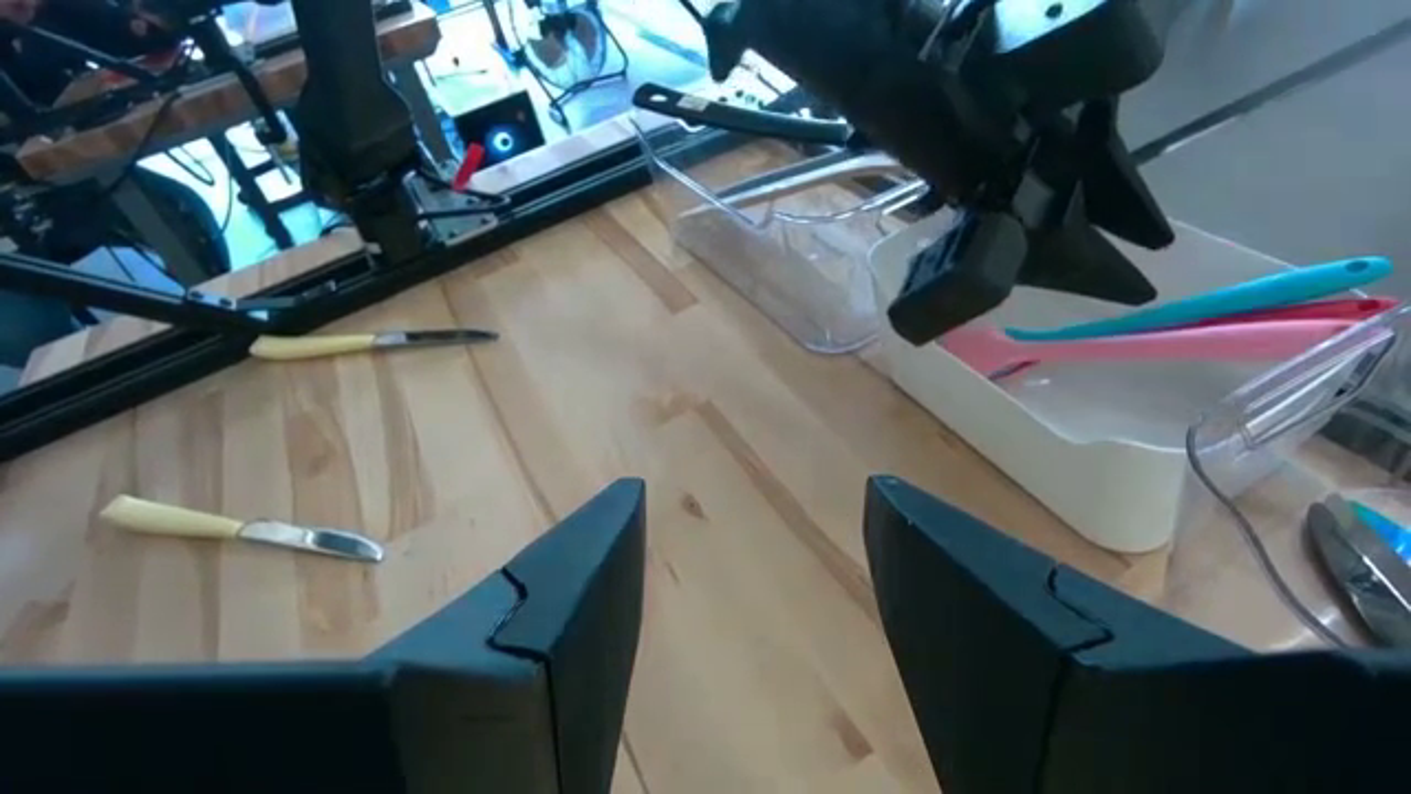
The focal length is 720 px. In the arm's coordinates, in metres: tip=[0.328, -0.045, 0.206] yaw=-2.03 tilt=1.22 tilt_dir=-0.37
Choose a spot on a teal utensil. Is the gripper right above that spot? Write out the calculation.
Teal utensil: at (1315, 283)
Going straight down, the gripper lands: below the picture
Gap right in the picture: about 0.224 m
Gap up in the picture: about 0.189 m
Picture right, in the arm's axes = (cos(yaw), sin(yaw)) = (cos(-2.03), sin(-2.03)) = (-0.443, -0.896)
Picture up, in the arm's axes = (-sin(yaw), cos(yaw)) = (0.896, -0.443)
Move = gap right * picture right + gap up * picture up = 0.224 * (-0.443, -0.896) + 0.189 * (0.896, -0.443) = (0.070, -0.284) m
Goal = tip + move = (0.328, -0.045) + (0.070, -0.284) = (0.398, -0.329) m
Distance to move = sqrt(0.070^2 + (-0.284)^2) = 0.292 m
Lined up (within 0.02 m)? 0.292 >= 0.02, so no
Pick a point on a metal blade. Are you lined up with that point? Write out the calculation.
Metal blade: at (305, 539)
Going straight down, the gripper lands: below the picture
Gap right in the picture: about -0.303 m
Gap up in the picture: about 0.194 m
Picture right, in the arm's axes = (cos(yaw), sin(yaw)) = (cos(-2.03), sin(-2.03)) = (-0.443, -0.896)
Picture up, in the arm's axes = (-sin(yaw), cos(yaw)) = (0.896, -0.443)
Move = gap right * picture right + gap up * picture up = -0.303 * (-0.443, -0.896) + 0.194 * (0.896, -0.443) = (0.308, 0.186) m
Goal = tip + move = (0.328, -0.045) + (0.308, 0.186) = (0.636, 0.141) m
Distance to move = sqrt(0.308^2 + 0.186^2) = 0.360 m
Lined up (within 0.02 m)? 0.360 >= 0.02, so no
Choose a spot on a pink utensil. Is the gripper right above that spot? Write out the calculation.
Pink utensil: at (1271, 340)
Going straight down, the gripper lands: below the picture
Gap right in the picture: about 0.197 m
Gap up in the picture: about 0.168 m
Picture right, in the arm's axes = (cos(yaw), sin(yaw)) = (cos(-2.03), sin(-2.03)) = (-0.443, -0.896)
Picture up, in the arm's axes = (-sin(yaw), cos(yaw)) = (0.896, -0.443)
Move = gap right * picture right + gap up * picture up = 0.197 * (-0.443, -0.896) + 0.168 * (0.896, -0.443) = (0.063, -0.251) m
Goal = tip + move = (0.328, -0.045) + (0.063, -0.251) = (0.391, -0.296) m
Distance to move = sqrt(0.063^2 + (-0.251)^2) = 0.259 m
Lined up (within 0.02 m)? 0.259 >= 0.02, so no
